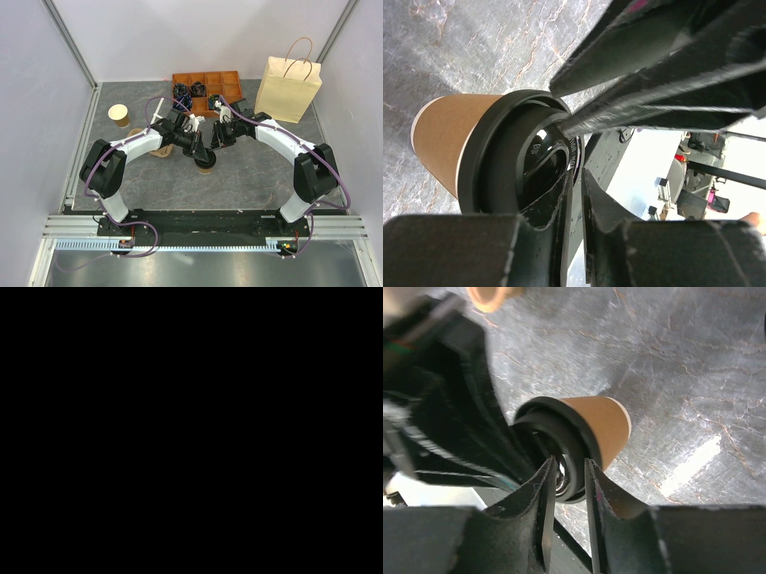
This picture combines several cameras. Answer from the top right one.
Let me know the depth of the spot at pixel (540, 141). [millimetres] 121 millimetres or so.
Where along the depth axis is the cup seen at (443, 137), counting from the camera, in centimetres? Roughly 12.5 centimetres.
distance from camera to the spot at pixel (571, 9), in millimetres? It's 267 millimetres away.
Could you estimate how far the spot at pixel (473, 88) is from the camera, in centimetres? About 19.4 centimetres.
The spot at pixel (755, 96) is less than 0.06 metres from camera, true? No.
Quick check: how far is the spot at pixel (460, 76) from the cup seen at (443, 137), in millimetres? My estimate is 79 millimetres.
